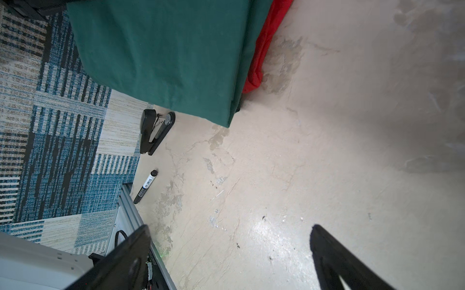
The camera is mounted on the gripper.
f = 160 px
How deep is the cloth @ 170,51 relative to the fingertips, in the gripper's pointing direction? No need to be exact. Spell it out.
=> Twenty centimetres.
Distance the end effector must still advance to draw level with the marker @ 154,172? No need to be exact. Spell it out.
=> Thirty centimetres.
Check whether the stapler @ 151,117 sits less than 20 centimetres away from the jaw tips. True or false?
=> False.
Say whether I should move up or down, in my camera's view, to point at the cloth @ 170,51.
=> Up.
